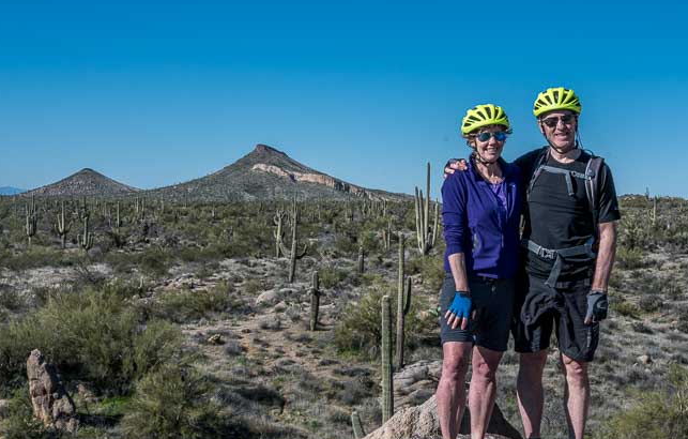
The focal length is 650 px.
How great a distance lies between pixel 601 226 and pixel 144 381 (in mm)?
7089

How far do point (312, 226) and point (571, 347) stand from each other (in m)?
36.4

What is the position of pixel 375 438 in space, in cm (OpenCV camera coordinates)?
(24, 169, 502)

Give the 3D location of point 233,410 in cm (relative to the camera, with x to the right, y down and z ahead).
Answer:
(-162, 280, 952)

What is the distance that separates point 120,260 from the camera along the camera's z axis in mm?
24398

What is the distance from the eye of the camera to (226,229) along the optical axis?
37.2 metres

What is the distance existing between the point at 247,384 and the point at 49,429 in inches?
130

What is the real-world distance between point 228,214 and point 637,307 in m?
36.6

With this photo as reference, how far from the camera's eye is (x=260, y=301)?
1798 centimetres

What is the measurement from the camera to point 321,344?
13.8 m

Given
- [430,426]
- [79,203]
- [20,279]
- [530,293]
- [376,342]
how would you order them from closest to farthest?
[530,293]
[430,426]
[376,342]
[20,279]
[79,203]

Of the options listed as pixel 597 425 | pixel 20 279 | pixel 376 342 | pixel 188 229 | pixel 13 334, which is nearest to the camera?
pixel 597 425

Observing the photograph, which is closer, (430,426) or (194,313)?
(430,426)

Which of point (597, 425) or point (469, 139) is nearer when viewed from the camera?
point (469, 139)

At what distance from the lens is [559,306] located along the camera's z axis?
3.81 metres

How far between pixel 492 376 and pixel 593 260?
2.99 ft

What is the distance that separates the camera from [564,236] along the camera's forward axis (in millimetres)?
3784

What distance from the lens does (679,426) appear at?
8.01 meters

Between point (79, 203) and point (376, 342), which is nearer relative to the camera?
point (376, 342)

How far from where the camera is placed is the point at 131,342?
430 inches

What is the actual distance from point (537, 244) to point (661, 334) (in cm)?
1240

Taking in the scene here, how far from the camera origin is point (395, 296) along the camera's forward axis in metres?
16.0

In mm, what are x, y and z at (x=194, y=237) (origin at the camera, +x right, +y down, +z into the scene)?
(-8089, 962, 35260)
